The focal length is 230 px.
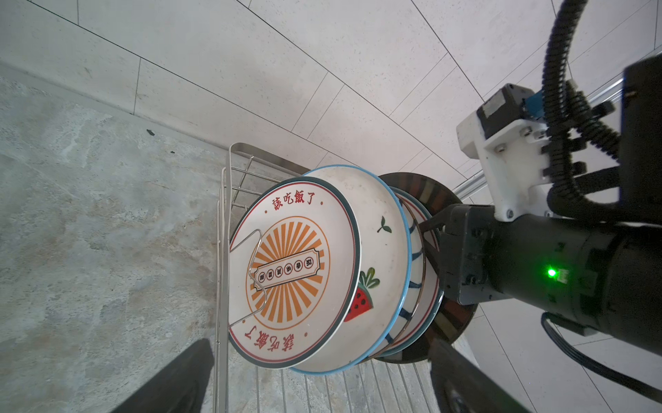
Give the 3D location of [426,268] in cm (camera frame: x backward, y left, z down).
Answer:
(-22.1, -10.2, 4.3)

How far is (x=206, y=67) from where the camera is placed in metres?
0.34

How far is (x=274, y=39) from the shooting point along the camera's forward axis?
12.98 inches

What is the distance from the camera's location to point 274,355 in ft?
0.68

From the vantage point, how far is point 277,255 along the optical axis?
258 mm

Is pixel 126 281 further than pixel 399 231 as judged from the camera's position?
Yes

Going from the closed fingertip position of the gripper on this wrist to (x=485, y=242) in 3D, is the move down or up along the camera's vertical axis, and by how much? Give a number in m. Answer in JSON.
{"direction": "up", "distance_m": 0.036}

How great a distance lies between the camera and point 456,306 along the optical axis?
0.24 meters

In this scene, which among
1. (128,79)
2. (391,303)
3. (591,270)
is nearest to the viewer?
(591,270)

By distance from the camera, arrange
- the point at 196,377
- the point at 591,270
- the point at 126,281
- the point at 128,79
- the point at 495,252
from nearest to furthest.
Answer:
the point at 196,377 < the point at 591,270 < the point at 495,252 < the point at 126,281 < the point at 128,79

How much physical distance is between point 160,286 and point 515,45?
64.3 cm

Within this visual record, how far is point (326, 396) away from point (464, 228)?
0.866 ft

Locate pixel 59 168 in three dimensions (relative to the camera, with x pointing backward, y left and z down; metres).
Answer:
(-0.250, 0.282, -0.053)

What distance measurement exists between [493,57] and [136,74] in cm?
58.5

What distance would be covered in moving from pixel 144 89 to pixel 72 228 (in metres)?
0.22

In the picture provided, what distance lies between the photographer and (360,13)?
32.7 centimetres

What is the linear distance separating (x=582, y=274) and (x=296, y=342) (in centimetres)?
19.3

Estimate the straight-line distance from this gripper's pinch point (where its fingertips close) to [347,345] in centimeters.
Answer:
12.6

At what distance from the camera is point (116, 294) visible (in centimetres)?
22.5

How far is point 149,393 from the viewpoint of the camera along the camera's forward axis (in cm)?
6.4

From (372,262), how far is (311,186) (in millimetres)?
101

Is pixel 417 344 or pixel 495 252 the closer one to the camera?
pixel 495 252

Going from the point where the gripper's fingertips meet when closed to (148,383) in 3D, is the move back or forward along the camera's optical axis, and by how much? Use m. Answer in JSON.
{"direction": "back", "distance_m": 0.026}

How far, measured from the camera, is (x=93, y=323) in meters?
0.20

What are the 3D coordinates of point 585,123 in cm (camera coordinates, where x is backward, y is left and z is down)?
(-12.7, -14.6, -5.0)

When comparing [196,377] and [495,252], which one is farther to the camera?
[495,252]

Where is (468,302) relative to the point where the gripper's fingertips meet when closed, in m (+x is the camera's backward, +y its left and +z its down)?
(-0.072, -0.108, 0.005)
